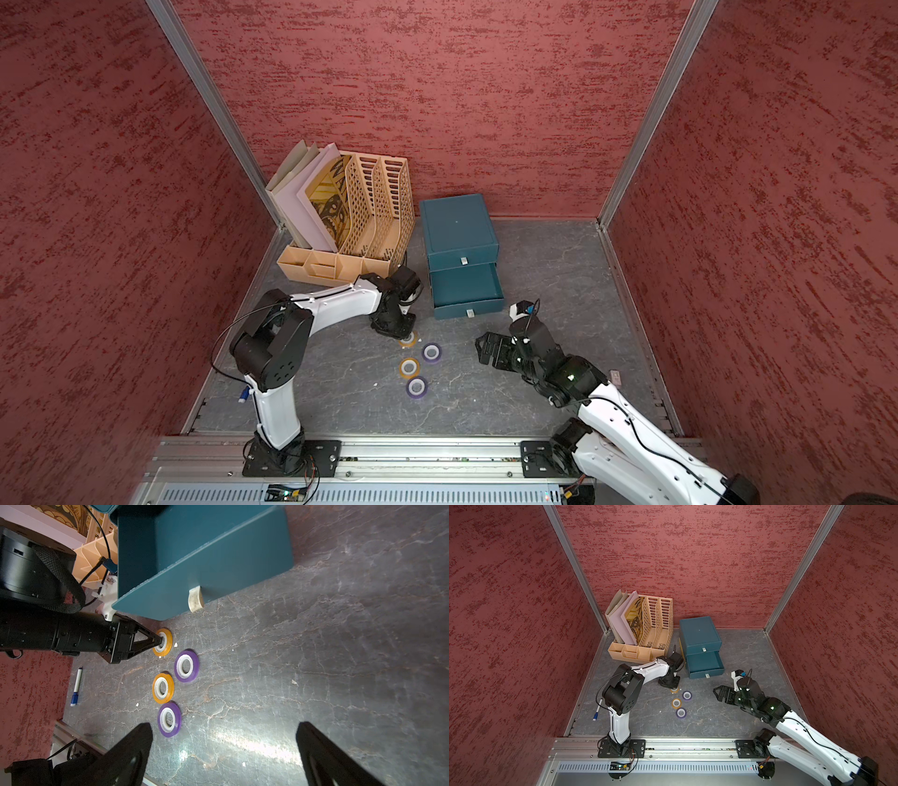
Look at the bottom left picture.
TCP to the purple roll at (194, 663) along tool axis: 168mm
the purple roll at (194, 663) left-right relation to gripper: left
